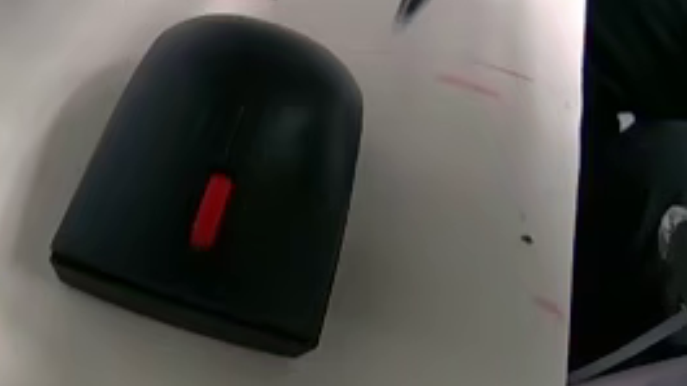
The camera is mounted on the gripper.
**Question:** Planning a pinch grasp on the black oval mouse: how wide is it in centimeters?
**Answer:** Approx. 5.7 centimetres

